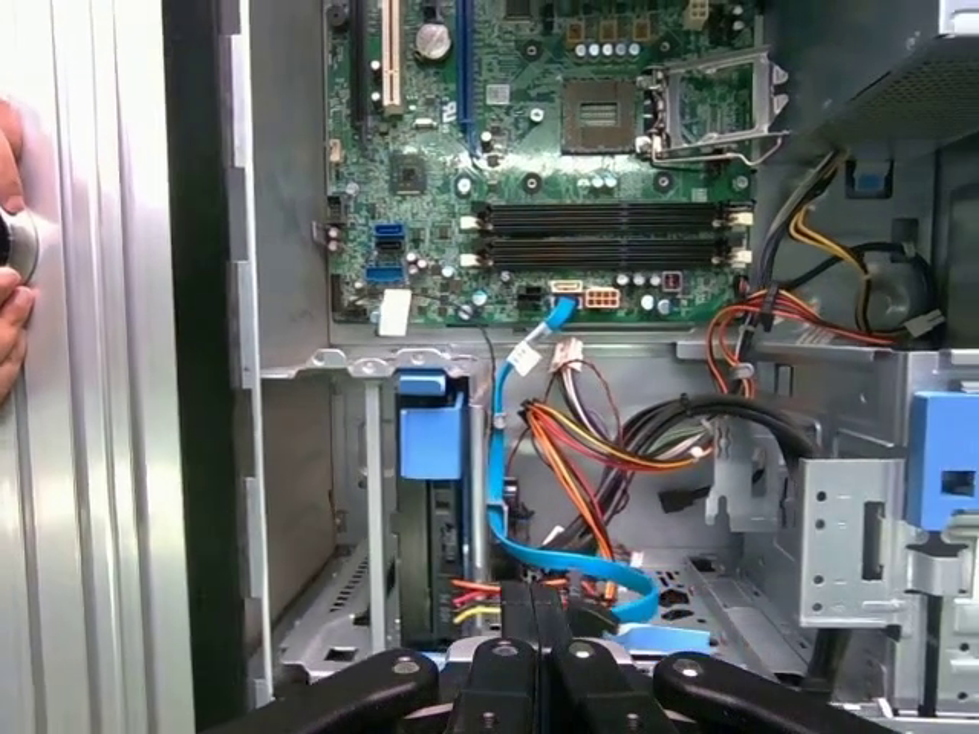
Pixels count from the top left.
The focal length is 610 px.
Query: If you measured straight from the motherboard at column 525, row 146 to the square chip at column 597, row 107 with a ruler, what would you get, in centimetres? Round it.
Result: 5 centimeters
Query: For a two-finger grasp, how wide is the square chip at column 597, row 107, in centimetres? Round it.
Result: 4 centimeters
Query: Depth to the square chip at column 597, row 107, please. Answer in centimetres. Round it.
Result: 34 centimeters
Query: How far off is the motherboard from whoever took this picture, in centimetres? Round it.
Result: 35 centimeters
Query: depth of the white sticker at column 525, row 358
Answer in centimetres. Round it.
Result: 30 centimeters
